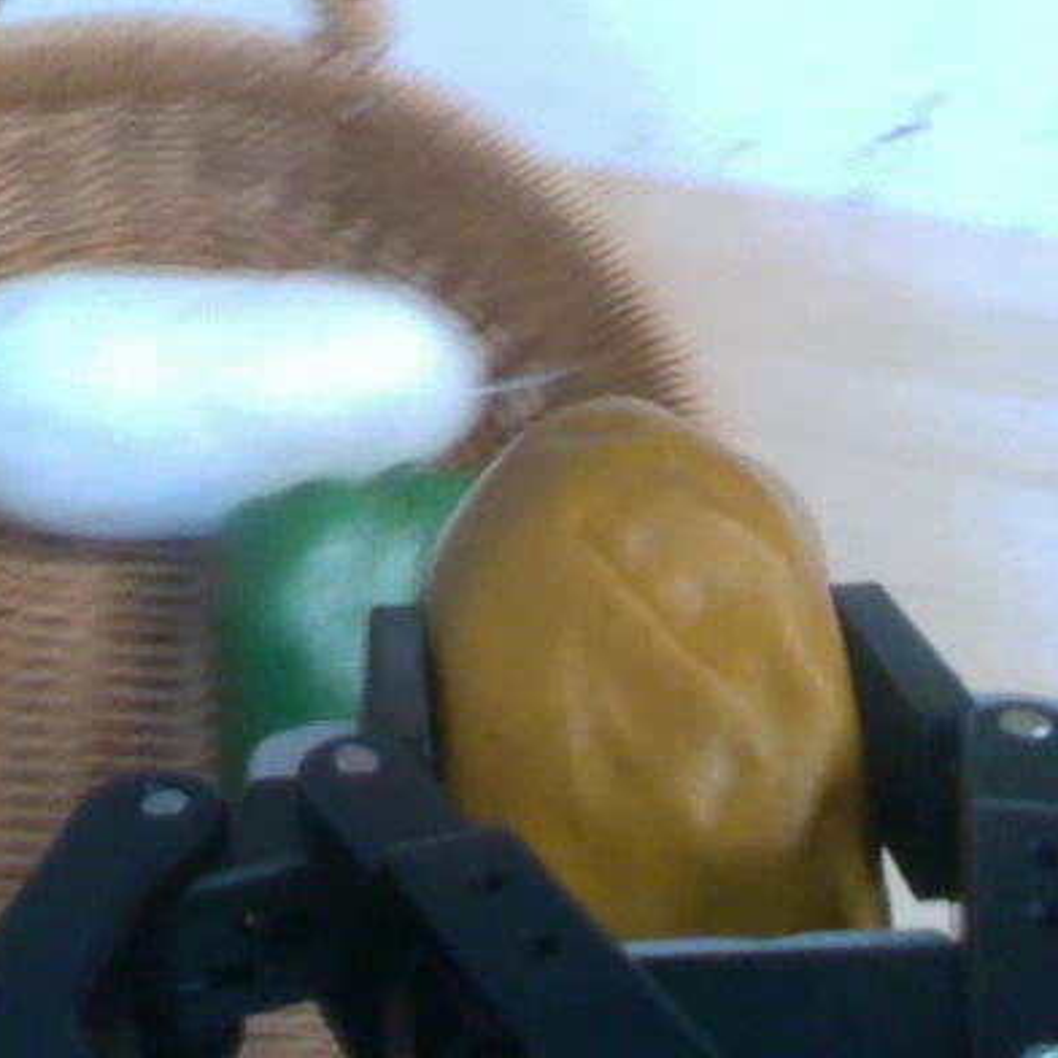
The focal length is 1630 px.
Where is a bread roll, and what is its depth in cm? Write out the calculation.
Location: (641, 657)
Opposite edges: (441, 709), (844, 647)
Size in the image = sqrt((844 - 441)**2 + (709 - 647)**2) = 408 px
Physical size ~ 4.0 cm
Depth = focal length * physical size / size in the image = 1630 * 4.0 / 408 = 16.0 cm
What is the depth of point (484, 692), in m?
0.161
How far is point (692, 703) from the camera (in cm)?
15.1
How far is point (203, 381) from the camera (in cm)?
35.4
